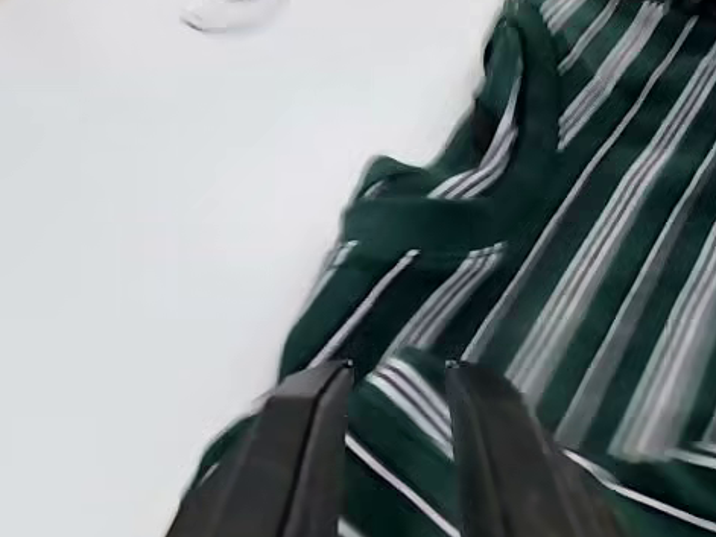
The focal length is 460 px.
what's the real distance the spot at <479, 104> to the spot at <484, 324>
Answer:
Straight line: 11.8 centimeters.
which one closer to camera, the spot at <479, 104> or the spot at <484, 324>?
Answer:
I'd say the spot at <484, 324>.
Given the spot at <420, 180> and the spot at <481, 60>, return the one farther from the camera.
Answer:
Farther: the spot at <481, 60>
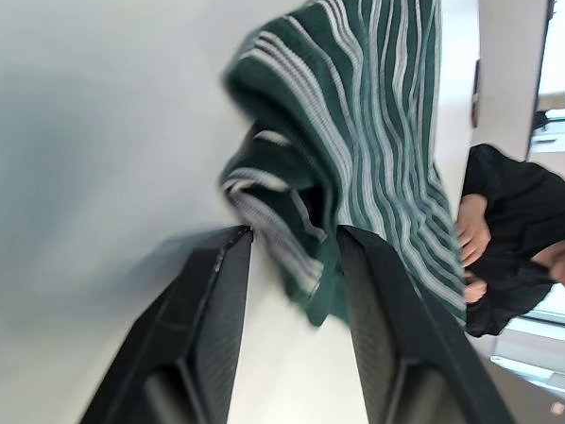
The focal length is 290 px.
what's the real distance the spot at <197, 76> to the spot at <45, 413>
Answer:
Straight line: 9.3 centimeters.
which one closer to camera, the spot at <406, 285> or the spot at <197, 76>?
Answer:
I'd say the spot at <406, 285>.
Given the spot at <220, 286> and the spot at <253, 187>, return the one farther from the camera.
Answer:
Farther: the spot at <253, 187>
